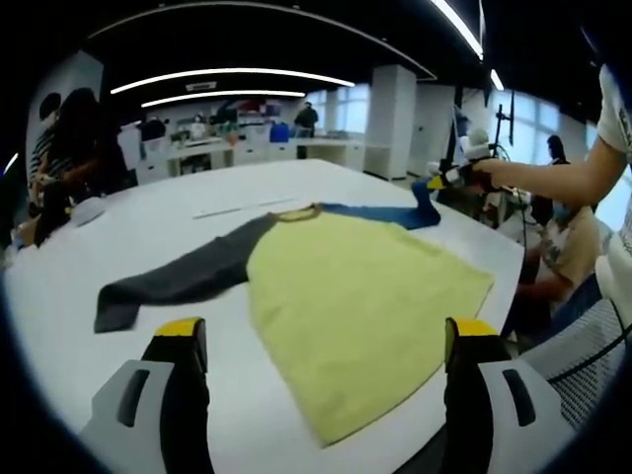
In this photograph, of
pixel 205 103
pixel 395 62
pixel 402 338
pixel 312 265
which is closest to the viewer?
pixel 402 338

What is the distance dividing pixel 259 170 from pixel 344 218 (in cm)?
60.5

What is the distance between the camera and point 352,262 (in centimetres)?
35.0

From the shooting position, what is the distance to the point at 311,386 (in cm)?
16.2

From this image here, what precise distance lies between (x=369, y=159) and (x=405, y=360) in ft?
14.676

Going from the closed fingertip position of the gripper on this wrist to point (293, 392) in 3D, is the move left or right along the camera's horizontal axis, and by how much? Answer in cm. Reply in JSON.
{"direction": "left", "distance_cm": 2.7}

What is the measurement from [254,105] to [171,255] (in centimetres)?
566.6

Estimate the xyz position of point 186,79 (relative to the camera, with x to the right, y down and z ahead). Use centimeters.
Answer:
(-320.2, -353.7, 303.3)

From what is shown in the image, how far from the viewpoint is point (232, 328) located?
0.215 m

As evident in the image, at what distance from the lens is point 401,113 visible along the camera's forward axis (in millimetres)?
3603

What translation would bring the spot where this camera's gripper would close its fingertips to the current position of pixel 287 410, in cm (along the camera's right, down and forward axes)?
(-3.1, 11.3, 1.4)

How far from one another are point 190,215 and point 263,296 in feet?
1.156

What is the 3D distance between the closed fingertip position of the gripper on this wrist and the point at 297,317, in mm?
133

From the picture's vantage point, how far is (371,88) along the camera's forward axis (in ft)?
12.233

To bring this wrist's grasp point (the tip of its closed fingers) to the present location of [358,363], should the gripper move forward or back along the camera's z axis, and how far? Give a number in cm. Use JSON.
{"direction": "forward", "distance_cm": 6.2}

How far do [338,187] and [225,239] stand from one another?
0.458 metres

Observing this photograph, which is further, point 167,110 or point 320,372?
point 167,110

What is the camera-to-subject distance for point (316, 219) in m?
0.477

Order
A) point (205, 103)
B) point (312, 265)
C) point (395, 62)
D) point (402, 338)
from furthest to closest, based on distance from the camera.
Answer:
point (205, 103) → point (395, 62) → point (312, 265) → point (402, 338)

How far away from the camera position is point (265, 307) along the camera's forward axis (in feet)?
0.825

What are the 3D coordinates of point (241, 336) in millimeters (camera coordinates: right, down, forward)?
(-97, 120, 208)

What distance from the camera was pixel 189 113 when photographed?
3825 millimetres

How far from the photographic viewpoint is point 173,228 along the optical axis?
0.395 meters

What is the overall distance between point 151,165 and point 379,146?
11.765ft

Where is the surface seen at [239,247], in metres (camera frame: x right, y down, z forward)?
(-0.154, 0.027, 0.356)

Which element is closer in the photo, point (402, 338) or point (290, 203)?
point (402, 338)

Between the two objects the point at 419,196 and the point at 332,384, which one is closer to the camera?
the point at 332,384
